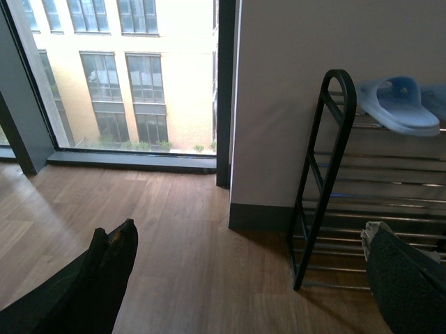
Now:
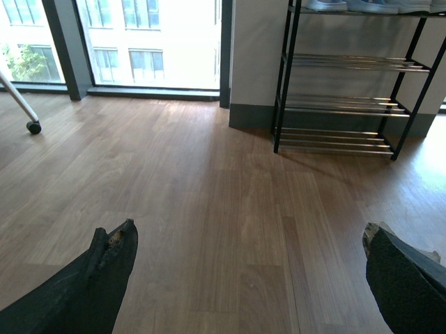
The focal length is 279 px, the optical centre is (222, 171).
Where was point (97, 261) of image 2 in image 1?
on the gripper
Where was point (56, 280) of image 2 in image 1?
on the gripper
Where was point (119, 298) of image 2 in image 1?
on the gripper
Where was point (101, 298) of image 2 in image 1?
on the gripper
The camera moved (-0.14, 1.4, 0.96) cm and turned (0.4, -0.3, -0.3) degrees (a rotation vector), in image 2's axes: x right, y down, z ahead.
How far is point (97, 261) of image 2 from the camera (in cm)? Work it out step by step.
Same point in image 1: it moves with the camera, so can't triangulate
Estimated depth ~ 7.5 cm
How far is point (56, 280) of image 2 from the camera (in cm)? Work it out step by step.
Same point in image 1: it moves with the camera, so can't triangulate
Estimated depth ~ 6.6 cm
